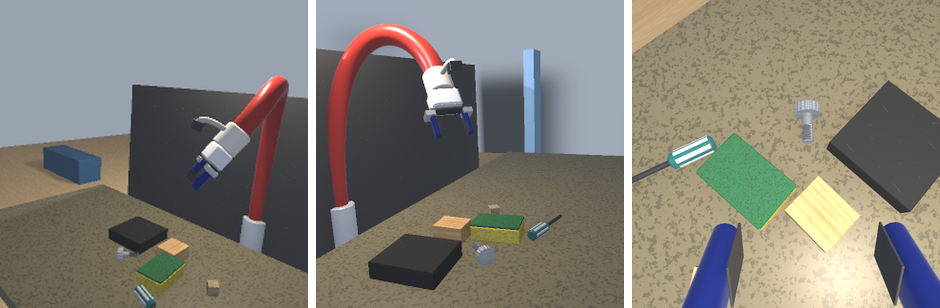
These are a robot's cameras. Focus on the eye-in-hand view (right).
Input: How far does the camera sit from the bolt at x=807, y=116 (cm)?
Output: About 38.0 cm.
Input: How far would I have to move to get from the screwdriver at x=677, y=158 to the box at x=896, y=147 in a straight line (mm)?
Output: About 299 mm.
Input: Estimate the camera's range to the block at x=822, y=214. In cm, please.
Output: About 33.0 cm.
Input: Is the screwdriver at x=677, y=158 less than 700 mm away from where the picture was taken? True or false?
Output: True.
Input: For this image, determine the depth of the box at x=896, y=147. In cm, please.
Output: About 35.6 cm.
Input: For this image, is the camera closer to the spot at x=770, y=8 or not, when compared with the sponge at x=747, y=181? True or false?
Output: False.
